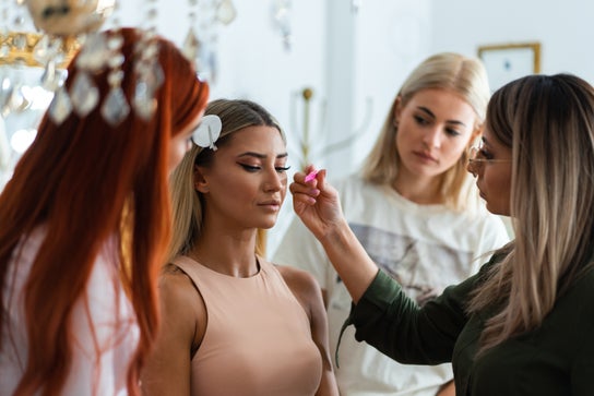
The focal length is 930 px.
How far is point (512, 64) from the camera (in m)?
4.70
